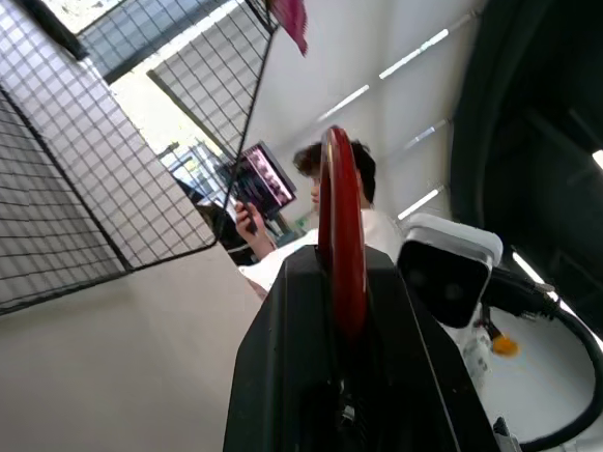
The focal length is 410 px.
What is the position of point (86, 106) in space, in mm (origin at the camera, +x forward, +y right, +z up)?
(463, -248, 139)

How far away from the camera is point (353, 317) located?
0.218ft

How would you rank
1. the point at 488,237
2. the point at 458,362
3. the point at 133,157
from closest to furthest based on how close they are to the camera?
the point at 458,362
the point at 488,237
the point at 133,157

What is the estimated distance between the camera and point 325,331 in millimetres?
64

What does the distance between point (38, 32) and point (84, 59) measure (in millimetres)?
95

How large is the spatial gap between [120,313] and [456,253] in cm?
21.0

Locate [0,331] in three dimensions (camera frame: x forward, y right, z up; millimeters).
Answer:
(170, -129, -45)

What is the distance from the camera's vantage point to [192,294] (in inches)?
15.34

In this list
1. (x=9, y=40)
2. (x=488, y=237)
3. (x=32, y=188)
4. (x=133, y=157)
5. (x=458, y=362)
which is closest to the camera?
(x=458, y=362)

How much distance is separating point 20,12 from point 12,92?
216 millimetres

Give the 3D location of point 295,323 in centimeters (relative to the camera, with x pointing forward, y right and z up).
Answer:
(6.5, -0.1, -1.5)

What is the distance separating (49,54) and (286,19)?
35.1 centimetres

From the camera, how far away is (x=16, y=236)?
0.215m

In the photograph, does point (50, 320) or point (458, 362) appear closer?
point (458, 362)

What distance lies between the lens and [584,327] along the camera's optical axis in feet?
0.649

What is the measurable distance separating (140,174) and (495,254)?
41.2cm

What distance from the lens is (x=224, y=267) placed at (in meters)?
0.546

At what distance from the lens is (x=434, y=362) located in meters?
0.064

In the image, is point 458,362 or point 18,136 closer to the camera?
point 458,362

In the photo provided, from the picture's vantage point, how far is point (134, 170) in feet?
1.534

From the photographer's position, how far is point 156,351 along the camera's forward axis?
27.5cm

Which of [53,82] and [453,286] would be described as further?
[53,82]

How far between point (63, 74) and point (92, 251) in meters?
0.298
